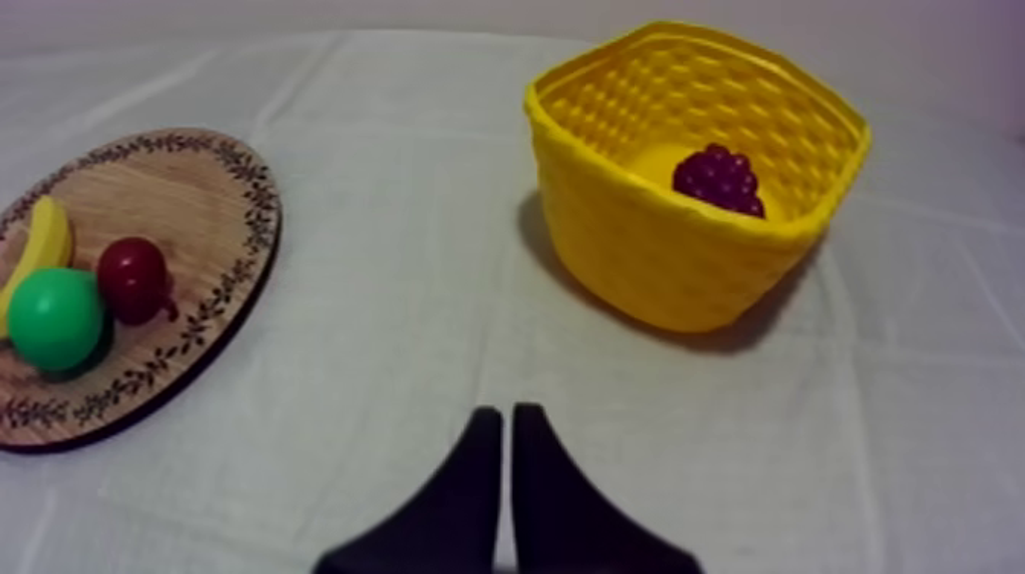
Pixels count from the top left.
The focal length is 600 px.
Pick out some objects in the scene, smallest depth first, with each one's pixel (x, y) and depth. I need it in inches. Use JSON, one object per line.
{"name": "green ball", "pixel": [55, 318], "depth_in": 10.0}
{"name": "dark red toy cherry", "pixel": [133, 277], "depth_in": 11.6}
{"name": "yellow toy banana", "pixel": [49, 245], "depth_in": 12.3}
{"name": "purple toy grapes", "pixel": [716, 176], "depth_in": 14.4}
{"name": "round wooden board", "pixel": [208, 200], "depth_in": 15.1}
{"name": "yellow basket", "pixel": [610, 124], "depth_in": 15.9}

